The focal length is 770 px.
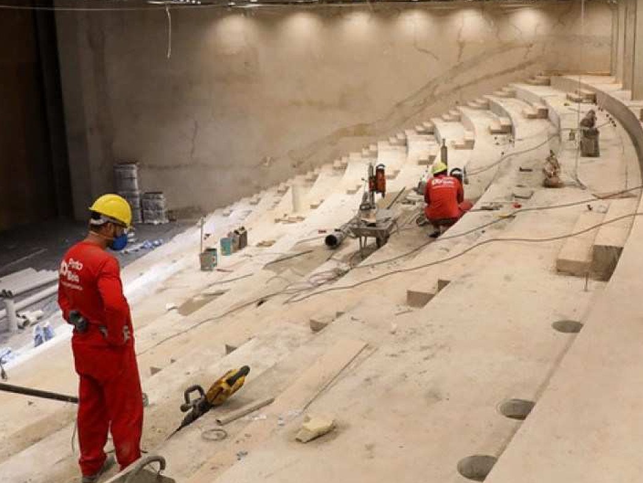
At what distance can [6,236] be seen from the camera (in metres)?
18.5

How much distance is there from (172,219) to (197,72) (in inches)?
154

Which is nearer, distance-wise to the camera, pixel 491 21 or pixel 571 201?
pixel 571 201

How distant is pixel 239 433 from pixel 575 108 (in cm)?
1096

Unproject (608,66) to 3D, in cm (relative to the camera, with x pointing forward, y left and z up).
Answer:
(1810, -690, 421)

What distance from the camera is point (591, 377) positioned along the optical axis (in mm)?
3056

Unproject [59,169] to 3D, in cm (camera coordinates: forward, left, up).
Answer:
(2063, 682, 191)

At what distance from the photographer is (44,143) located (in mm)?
20529

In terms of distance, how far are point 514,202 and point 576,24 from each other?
39.2 ft

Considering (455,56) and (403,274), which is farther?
(455,56)

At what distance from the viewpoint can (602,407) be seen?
2832 mm

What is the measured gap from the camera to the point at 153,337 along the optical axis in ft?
26.5

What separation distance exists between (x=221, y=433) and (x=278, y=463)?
3.51 feet

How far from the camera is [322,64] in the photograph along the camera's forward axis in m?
19.6

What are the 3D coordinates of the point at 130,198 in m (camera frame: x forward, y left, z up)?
(20.31, 4.92, 1.13)

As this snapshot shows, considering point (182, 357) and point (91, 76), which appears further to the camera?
point (91, 76)

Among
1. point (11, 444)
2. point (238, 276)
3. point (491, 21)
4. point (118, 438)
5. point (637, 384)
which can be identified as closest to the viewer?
point (637, 384)

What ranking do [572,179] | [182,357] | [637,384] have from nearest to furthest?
1. [637,384]
2. [182,357]
3. [572,179]

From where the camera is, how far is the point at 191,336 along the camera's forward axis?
24.0ft

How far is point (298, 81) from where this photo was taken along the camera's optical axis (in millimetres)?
19820

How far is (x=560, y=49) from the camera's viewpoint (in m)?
18.4

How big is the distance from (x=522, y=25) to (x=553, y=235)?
44.3 feet

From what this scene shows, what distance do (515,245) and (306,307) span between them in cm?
178
